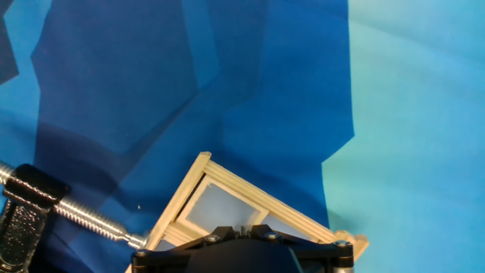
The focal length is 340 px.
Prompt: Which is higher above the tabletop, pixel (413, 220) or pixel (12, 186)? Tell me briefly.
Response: The one that's higher is pixel (12, 186).

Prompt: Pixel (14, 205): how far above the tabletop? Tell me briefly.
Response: Measured up from the tabletop, pixel (14, 205) is at 24 mm.

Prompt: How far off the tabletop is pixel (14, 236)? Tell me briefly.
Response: Pixel (14, 236) is 22 mm above the tabletop.

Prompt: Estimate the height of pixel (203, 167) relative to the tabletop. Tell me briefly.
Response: Relative to the tabletop, the height of pixel (203, 167) is 16 mm.

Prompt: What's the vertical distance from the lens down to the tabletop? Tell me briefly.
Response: The camera is 256 mm above the tabletop.

